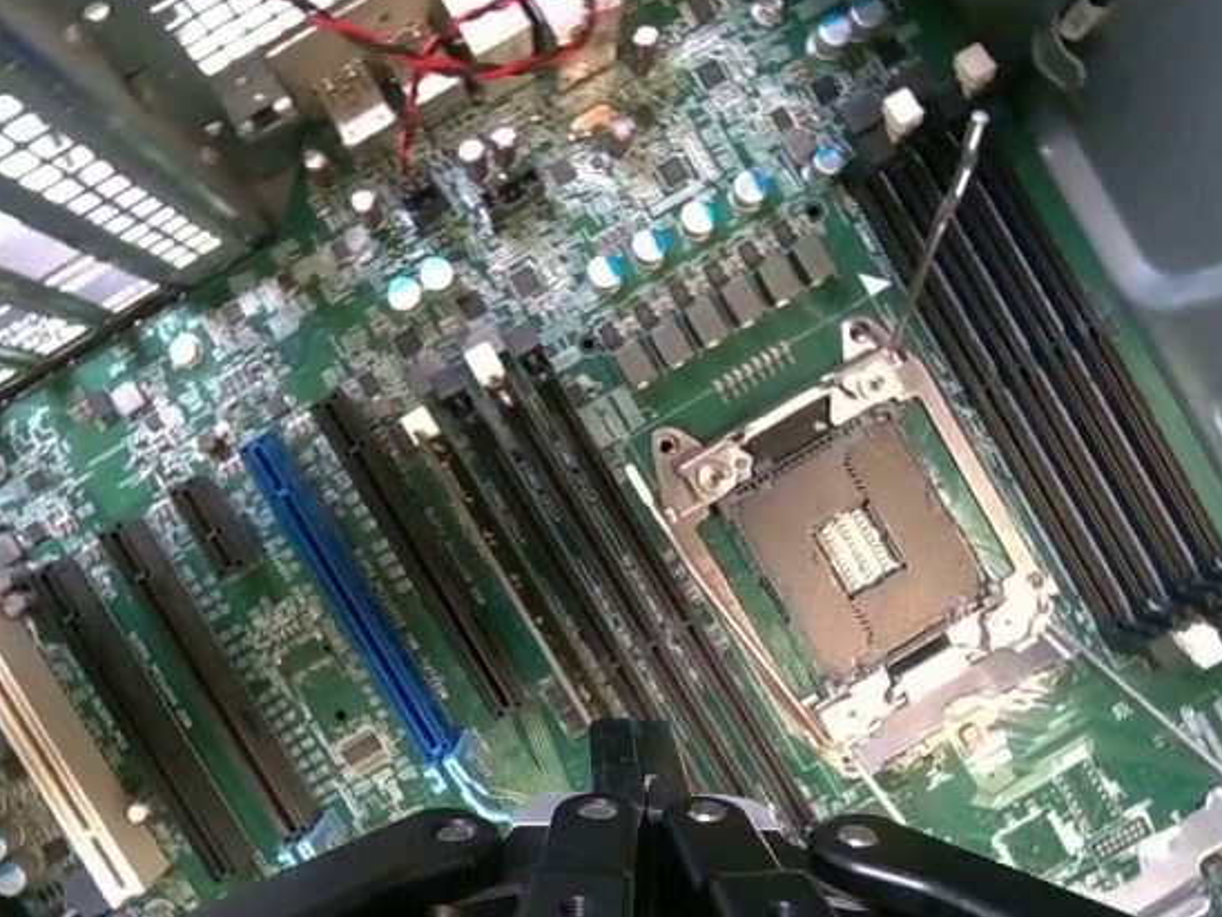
the empty CPU socket seen at x=857, y=545 width: 4.8 cm
